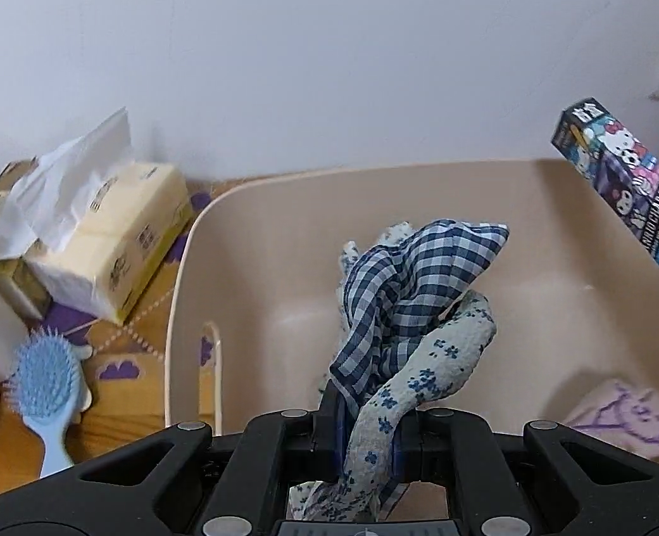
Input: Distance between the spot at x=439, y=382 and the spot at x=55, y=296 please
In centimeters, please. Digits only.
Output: 35.4
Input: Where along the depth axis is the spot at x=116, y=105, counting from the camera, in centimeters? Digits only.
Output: 36.4
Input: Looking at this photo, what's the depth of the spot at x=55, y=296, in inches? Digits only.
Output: 13.8
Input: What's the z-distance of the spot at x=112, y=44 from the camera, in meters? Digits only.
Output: 0.320
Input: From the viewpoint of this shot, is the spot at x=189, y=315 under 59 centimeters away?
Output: Yes
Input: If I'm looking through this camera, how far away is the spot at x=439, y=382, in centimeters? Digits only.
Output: 10.9
